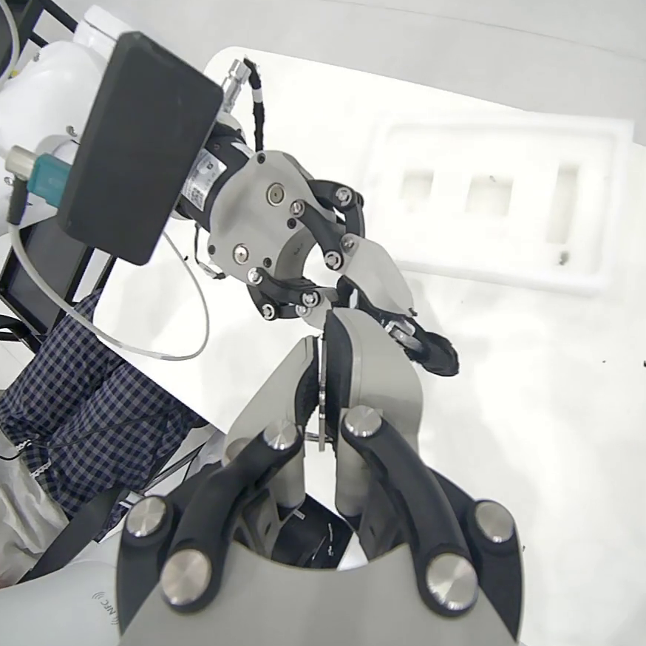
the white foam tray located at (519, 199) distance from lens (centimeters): 42.2
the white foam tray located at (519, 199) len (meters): 0.311
